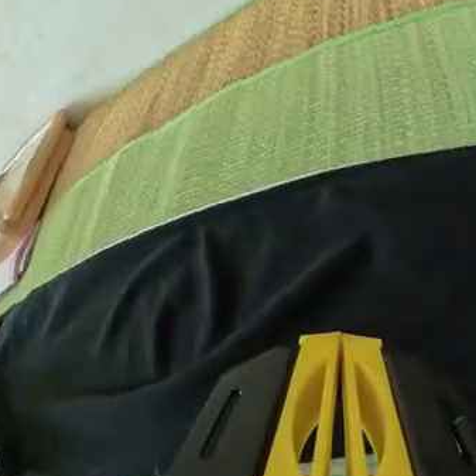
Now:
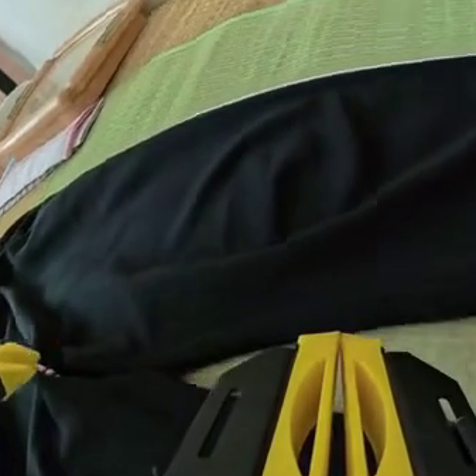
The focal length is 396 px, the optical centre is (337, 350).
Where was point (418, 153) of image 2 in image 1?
[236, 300]
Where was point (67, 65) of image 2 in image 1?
[10, 186]
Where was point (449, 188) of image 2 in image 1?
[254, 336]
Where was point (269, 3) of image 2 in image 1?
[157, 125]
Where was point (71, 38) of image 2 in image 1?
[14, 156]
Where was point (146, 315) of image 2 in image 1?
[66, 446]
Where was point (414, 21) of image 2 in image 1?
[256, 142]
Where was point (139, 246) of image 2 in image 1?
[60, 383]
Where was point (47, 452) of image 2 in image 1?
out of view
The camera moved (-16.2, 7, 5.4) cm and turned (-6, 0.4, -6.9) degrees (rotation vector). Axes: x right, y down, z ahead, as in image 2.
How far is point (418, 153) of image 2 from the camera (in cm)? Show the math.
In image 1: (236, 300)
Lens distortion: too large to triangulate
Estimated depth ≈ 31.2 cm
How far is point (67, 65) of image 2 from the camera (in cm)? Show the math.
In image 1: (10, 186)
Lens distortion: too large to triangulate
Estimated depth ≈ 68.5 cm
